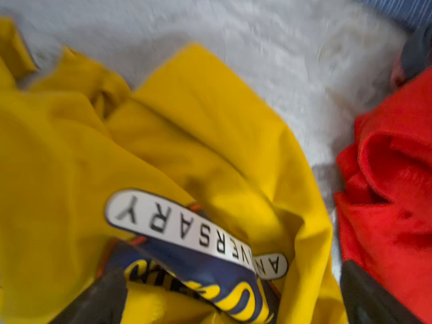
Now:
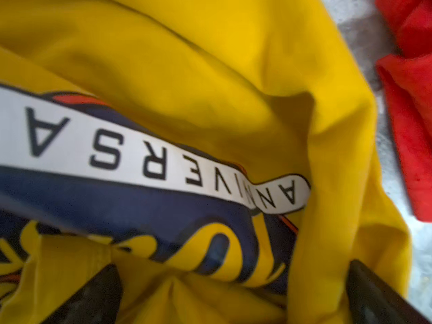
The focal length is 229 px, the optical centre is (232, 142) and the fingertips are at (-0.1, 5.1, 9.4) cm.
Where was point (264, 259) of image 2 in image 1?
[264, 309]
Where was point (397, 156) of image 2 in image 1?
[340, 250]
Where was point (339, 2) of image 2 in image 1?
[317, 153]
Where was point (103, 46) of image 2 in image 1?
[202, 173]
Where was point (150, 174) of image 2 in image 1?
[219, 250]
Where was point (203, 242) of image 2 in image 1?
[238, 293]
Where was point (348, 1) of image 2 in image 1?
[321, 154]
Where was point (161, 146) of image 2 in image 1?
[222, 233]
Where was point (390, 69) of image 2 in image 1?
[340, 204]
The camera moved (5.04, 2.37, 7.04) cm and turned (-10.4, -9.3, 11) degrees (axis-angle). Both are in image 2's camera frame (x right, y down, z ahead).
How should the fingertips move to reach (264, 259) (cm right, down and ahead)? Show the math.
In image 1: (264, 309)
Lens distortion: small
With the camera's turn undone = (264, 309) rotated by (10.4, 9.3, -11) degrees = (324, 246)
Disparity in x = 324 - 264 = 60 px
Pixels from centre = 324 - 232 = 92 px
Depth = (focal length · move right - pixels from centre · move ahead) / disparity = (229 · 5.04 - 92 · 7.04) / 60 = (1154.16 - 647.68) / 60 = 506.48 / 60 = 8.4 cm
Right of the camera ≈ 1.2 cm
Down from the camera ≈ 4.0 cm
Offset = (right, down, depth) - fingertips = (1.2, 4.0, 8.4) - (-0.1, 5.1, 9.4) = (1.3, -1.1, -1.0) cm
Would closing now pinch that exact spot? maybe
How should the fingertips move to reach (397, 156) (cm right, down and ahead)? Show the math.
In image 1: (340, 250)
Lens distortion: small, but non-square pixels can throw off triangulation
Depth ≈ 12.7 cm
Right of the camera = (x - centre x) · depth / focal length = (397 - 232) · 12.7 / 229 = 9.2 cm
Down from the camera = (y - centre y) · depth / focal length = (156 - 142) · 12.7 / 229 = 0.8 cm
Offset = (right, down, depth) - fingertips = (9.2, 0.8, 12.7) - (-0.1, 5.1, 9.4) = (9.3, -4.3, 3.3) cm
Would closing now pinch that exact spot? no
